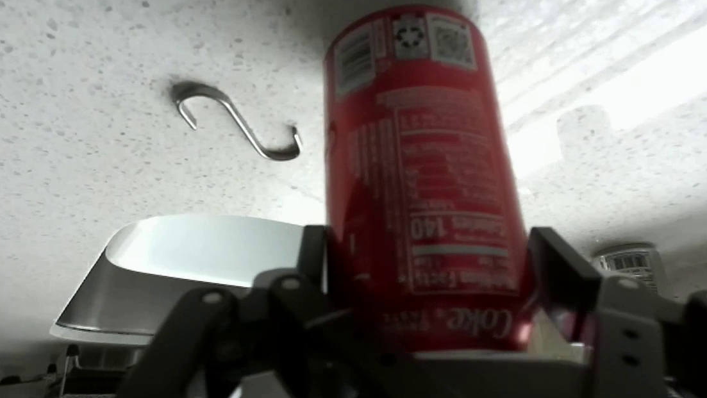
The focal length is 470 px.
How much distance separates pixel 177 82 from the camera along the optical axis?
20.1cm

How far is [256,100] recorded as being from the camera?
0.214 m

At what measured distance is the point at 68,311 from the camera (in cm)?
68.8

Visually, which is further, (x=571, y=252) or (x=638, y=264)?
(x=638, y=264)

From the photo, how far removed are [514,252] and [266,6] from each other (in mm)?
117

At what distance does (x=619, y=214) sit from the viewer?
368mm

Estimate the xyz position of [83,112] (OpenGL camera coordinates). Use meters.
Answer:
(-0.128, 0.041, -0.217)

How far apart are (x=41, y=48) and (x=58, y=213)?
7.38 inches

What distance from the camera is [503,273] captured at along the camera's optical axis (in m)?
0.130

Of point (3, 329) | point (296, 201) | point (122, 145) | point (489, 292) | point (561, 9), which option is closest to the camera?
point (489, 292)

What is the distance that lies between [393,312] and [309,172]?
0.169 meters

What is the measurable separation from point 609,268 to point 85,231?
1.453 feet

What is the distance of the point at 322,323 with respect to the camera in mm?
96

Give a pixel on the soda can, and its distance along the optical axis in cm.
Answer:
(420, 156), 13.9 cm

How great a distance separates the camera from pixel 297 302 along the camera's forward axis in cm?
11.1

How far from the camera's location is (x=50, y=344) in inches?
36.74

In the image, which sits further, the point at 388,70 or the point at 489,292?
the point at 388,70

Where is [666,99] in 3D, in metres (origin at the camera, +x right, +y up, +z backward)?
(0.151, 0.048, -0.233)
